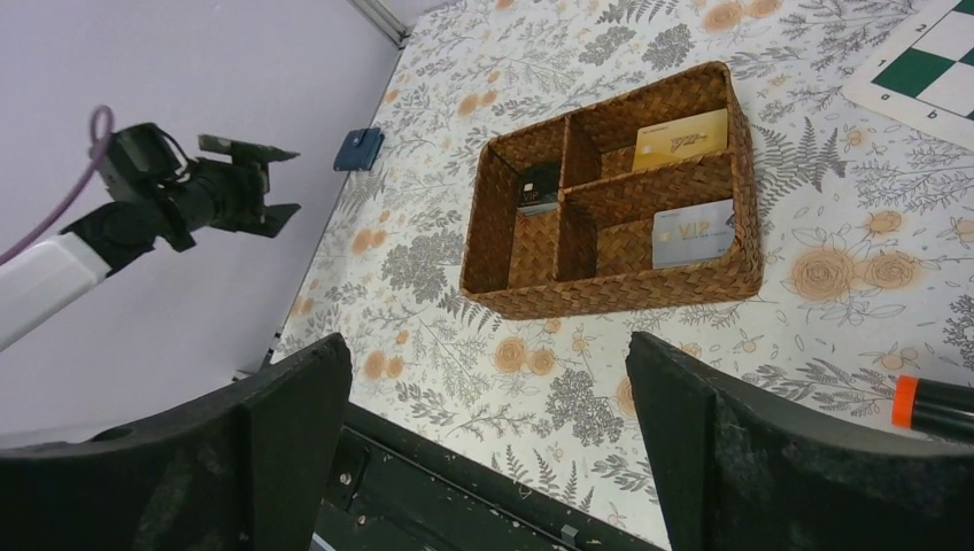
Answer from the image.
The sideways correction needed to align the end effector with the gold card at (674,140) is 17 centimetres right.
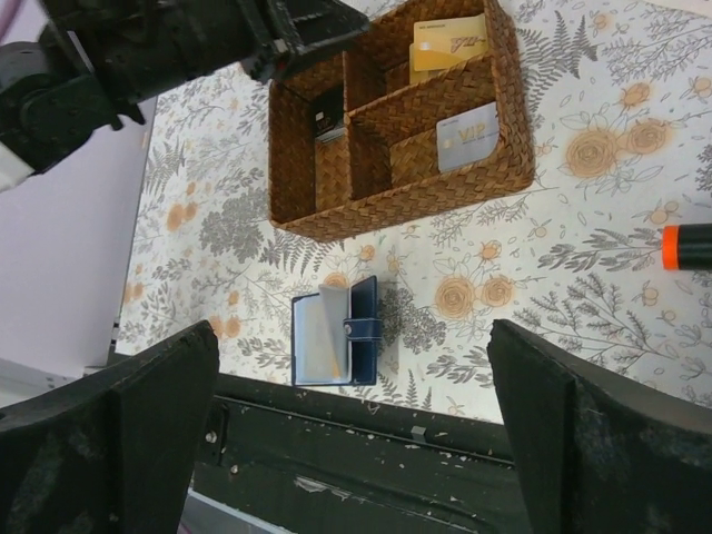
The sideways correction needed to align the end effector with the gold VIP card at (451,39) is 9 centimetres right.
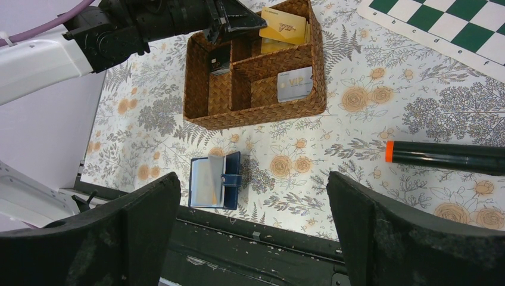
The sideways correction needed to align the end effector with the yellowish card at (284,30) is 5 centimetres right.
